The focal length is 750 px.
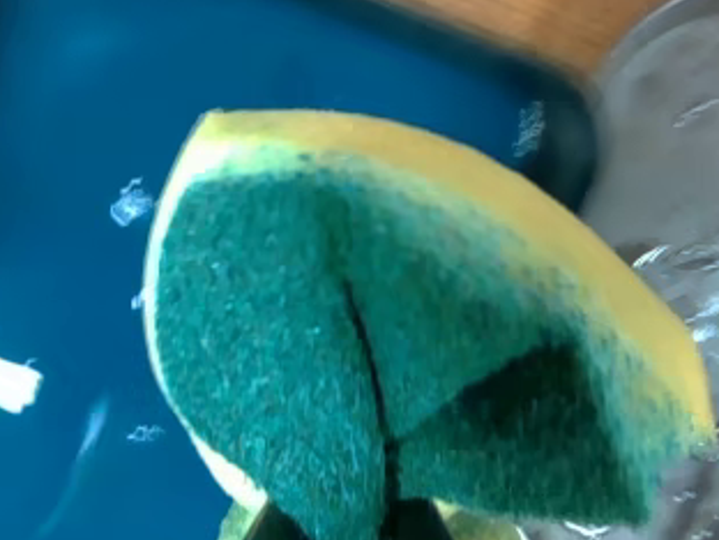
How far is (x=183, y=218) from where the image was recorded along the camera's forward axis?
7.9 centimetres

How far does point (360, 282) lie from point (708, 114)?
0.638ft

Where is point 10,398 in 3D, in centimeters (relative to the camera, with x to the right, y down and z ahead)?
(-11.4, 4.2, 24.4)

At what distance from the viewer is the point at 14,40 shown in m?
0.21

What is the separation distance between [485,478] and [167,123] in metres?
0.17

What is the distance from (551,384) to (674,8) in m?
0.18

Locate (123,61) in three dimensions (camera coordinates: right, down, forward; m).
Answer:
(-0.068, -0.060, 0.212)

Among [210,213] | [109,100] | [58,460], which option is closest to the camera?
[210,213]

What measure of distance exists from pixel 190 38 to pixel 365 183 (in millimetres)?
154

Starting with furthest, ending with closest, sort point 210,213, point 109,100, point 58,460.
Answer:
point 58,460 > point 109,100 > point 210,213

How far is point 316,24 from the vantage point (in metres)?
0.21

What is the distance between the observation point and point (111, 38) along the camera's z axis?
0.689 feet

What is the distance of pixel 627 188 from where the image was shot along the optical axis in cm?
23.8

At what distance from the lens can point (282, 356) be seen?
0.08m

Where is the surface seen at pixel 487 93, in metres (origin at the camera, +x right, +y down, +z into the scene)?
(0.038, -0.053, 0.222)

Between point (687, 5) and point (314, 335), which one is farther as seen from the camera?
point (687, 5)

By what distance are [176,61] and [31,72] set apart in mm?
42

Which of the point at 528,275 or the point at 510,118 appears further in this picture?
the point at 510,118

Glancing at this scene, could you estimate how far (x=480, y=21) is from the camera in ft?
0.72

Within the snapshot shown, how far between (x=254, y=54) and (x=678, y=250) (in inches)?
5.91

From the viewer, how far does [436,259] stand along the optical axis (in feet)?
0.26

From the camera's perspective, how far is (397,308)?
7.9cm
